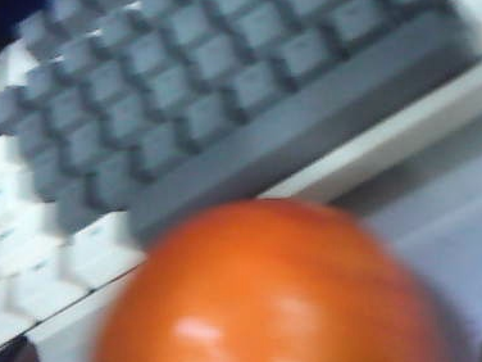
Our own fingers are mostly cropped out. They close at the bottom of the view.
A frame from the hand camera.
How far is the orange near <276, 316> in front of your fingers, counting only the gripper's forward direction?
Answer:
1.0 cm
